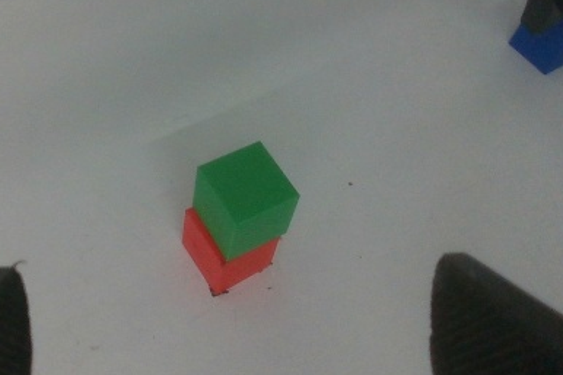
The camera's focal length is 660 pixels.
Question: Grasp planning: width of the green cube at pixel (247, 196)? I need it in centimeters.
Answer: Maybe 6.4 centimeters.

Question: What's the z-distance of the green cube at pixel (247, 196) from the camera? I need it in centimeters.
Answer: 42.3 centimeters.

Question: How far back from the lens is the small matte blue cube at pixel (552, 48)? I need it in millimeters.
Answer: 647 millimeters.

